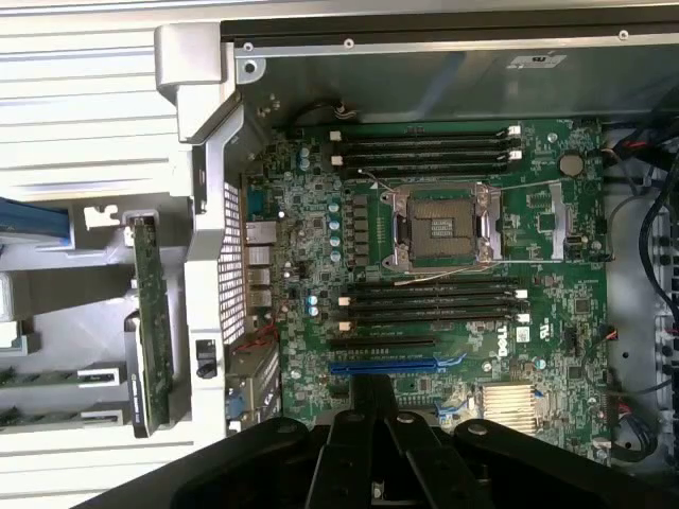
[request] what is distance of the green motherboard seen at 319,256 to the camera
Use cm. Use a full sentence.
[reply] The green motherboard seen at 319,256 is at a depth of 35.9 centimetres.
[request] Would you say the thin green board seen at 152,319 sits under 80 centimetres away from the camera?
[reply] yes
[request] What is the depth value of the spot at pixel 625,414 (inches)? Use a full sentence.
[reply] The range from the camera to the spot at pixel 625,414 is 14.2 inches.
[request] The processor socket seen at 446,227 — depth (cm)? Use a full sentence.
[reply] The processor socket seen at 446,227 appears at a camera distance of 35.6 centimetres.
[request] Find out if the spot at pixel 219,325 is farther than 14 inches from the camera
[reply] no
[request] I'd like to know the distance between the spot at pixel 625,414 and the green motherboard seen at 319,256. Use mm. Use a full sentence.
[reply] Measured point to point, the spot at pixel 625,414 and the green motherboard seen at 319,256 are 301 millimetres apart.
